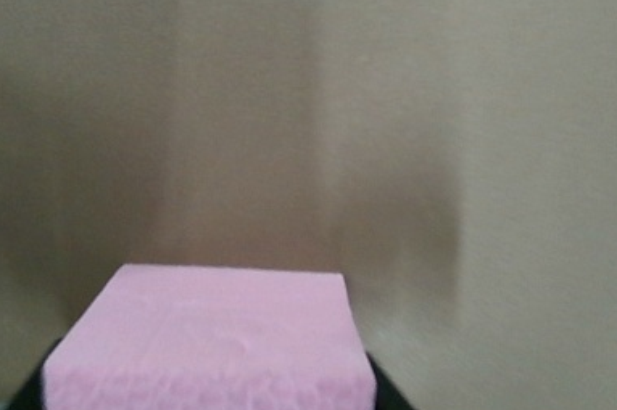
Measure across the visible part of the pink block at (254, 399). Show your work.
Real size ≈ 5.9 cm
Opposite edges: (45, 399), (372, 399)
Size in the image = 372 − 45 = 327 px
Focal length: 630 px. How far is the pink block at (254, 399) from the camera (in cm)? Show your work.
Depth = focal length × real size / size in the image = 630 × 5.9 / 327 = 11.4 cm
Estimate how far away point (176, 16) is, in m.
0.162
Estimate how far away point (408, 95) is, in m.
0.161
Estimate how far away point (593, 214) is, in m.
0.163
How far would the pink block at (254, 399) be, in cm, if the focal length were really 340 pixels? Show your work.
Depth = focal length × real size / size in the image = 340 × 5.9 / 327 = 6.1 cm
